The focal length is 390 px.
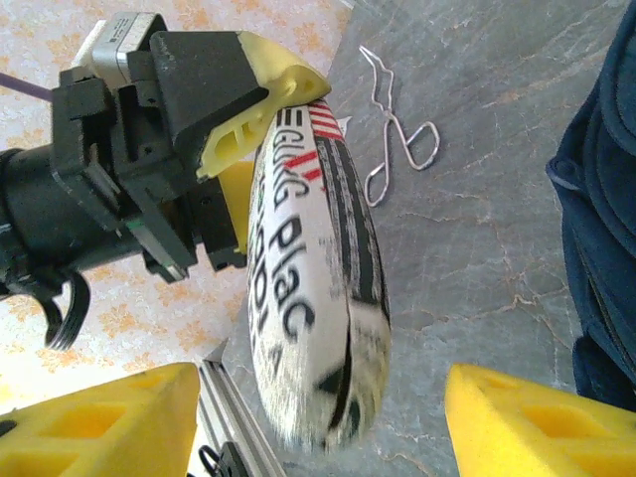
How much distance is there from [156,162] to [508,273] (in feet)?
0.74

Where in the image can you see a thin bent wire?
(389, 116)

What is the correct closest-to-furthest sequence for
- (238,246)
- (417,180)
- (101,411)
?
(101,411) → (238,246) → (417,180)

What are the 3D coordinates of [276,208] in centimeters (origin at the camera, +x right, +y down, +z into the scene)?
(-1.3, -0.8, 11.0)

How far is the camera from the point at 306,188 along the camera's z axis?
4.46 inches

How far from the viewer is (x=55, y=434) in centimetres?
6.4

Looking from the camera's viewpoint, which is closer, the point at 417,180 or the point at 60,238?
the point at 60,238

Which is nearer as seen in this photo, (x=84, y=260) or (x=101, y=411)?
(x=101, y=411)

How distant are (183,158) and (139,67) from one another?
0.04m

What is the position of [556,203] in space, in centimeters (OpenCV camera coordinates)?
(14.8, -2.0, 24.3)

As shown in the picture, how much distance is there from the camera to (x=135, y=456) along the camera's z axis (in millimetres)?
63

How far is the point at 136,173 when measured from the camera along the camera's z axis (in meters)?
0.13

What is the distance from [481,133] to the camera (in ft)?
1.03

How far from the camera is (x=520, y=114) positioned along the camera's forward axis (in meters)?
0.29

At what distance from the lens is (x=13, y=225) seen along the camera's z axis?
0.14 m

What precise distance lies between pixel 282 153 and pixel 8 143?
583 mm

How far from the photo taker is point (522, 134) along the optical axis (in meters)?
0.28

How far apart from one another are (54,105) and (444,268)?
0.26 meters
